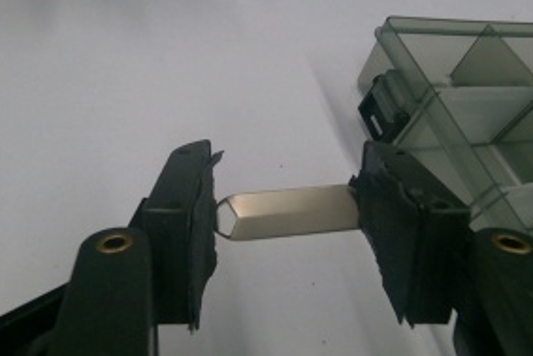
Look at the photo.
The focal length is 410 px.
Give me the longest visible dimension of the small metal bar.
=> 31 millimeters
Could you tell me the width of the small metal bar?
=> 10 millimeters
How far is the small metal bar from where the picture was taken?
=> 90 millimeters
